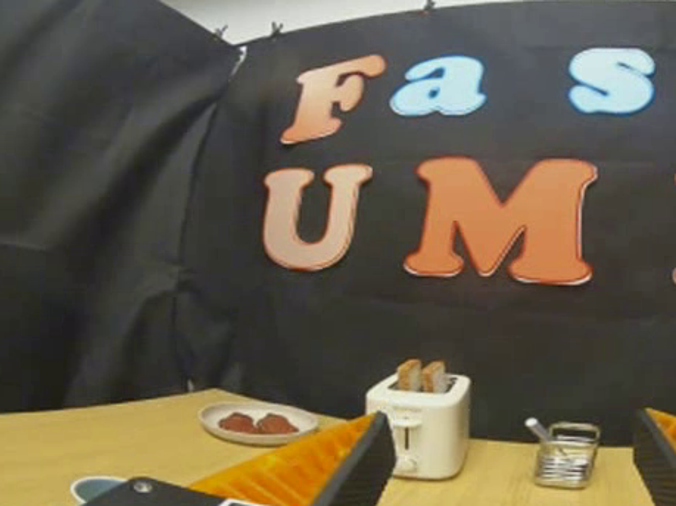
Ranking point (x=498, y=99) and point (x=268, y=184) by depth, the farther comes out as point (x=268, y=184).
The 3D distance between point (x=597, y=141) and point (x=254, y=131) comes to 79.4 cm.
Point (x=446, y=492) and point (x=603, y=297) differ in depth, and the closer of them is point (x=446, y=492).
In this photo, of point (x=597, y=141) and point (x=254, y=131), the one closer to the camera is point (x=597, y=141).
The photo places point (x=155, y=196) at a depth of 108.1 cm.
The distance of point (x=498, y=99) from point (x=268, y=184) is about 54.9 cm.
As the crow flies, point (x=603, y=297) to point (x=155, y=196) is 98.4 cm.
